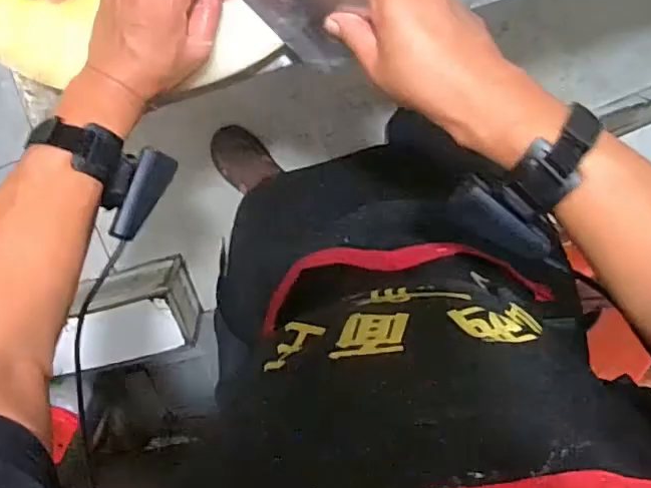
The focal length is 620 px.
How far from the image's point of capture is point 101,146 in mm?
386

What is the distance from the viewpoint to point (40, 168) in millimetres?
365

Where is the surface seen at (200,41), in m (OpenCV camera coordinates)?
(-0.088, -0.145, 0.419)

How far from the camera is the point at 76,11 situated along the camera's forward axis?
432mm

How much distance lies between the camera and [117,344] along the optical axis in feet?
4.094

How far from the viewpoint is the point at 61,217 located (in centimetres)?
35.0

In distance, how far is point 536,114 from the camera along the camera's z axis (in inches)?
13.17

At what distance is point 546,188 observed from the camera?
338 millimetres

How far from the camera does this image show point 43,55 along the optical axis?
44.5cm

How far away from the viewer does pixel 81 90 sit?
40.7 cm
